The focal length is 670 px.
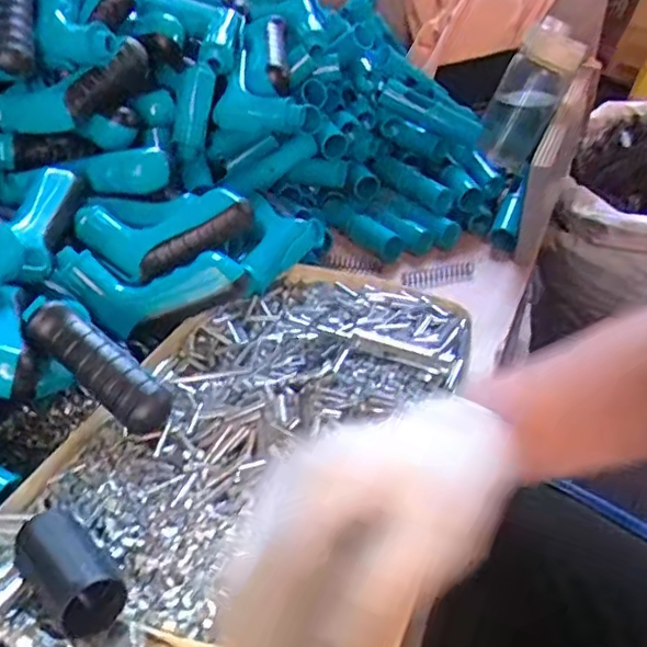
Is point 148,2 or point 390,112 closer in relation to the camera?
point 148,2

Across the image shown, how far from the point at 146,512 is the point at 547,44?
75.7cm

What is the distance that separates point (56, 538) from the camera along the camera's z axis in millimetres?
334

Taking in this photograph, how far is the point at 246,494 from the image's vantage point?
0.375m

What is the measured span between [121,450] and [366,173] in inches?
18.08

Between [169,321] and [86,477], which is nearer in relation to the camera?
[86,477]

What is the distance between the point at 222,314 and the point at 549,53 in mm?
583

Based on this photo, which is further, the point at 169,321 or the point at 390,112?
the point at 390,112

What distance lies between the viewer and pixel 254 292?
57.2 cm

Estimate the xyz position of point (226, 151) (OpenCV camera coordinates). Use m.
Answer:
(-0.105, -0.185, 0.719)

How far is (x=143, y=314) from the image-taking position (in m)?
0.511

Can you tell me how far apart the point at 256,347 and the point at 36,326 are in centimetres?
16.4

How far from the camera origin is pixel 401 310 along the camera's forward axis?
55.8 cm

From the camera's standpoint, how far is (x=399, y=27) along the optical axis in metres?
0.984

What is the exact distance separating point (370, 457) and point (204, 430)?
192 mm

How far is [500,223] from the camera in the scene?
74.0 centimetres

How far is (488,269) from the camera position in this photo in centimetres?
70.9

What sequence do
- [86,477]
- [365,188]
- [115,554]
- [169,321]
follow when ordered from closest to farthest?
1. [115,554]
2. [86,477]
3. [169,321]
4. [365,188]

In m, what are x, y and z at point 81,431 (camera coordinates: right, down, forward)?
(-0.161, 0.072, 0.444)

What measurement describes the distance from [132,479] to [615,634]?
1.290ft

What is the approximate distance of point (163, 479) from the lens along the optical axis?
393mm

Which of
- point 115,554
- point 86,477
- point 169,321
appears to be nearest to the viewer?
point 115,554

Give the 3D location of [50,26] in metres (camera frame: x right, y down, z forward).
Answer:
(-0.237, -0.258, 0.579)
